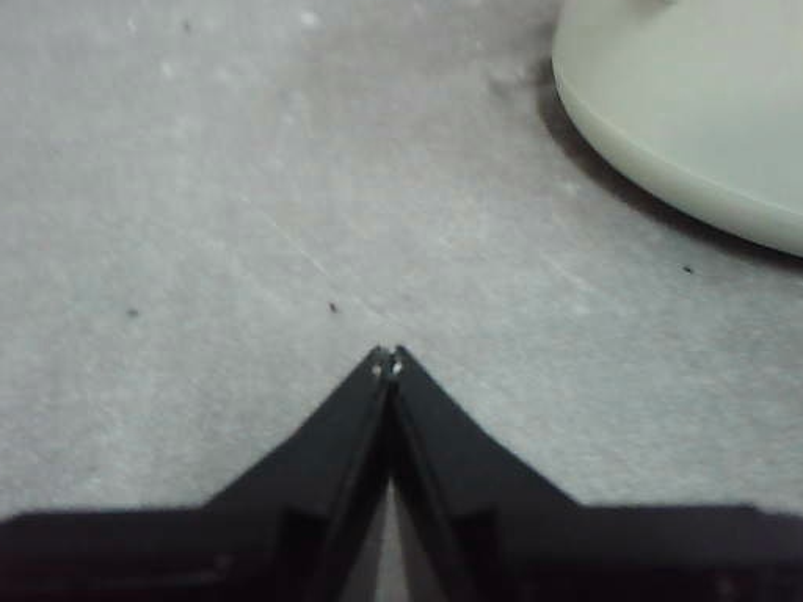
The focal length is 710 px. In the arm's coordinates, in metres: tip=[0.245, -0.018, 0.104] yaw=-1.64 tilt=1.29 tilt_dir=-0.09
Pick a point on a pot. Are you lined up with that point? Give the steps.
Pot: at (715, 60)
Where the gripper would land if lowered vertically: below the picture
Gap right in the picture: about 0.119 m
Gap up in the picture: about 0.161 m
Picture right, in the arm's axes = (cos(yaw), sin(yaw)) = (cos(-1.64), sin(-1.64)) = (-0.069, -0.998)
Picture up, in the arm's axes = (-sin(yaw), cos(yaw)) = (0.998, -0.069)
Move = gap right * picture right + gap up * picture up = 0.119 * (-0.069, -0.998) + 0.161 * (0.998, -0.069) = (0.152, -0.130) m
New position = tip + move = (0.245, -0.018) + (0.152, -0.130) = (0.397, -0.148) m
Length of the move = sqrt(0.152^2 + (-0.130)^2) = 0.200 m
Lined up (within 0.02 m)? 0.200 >= 0.02, so no
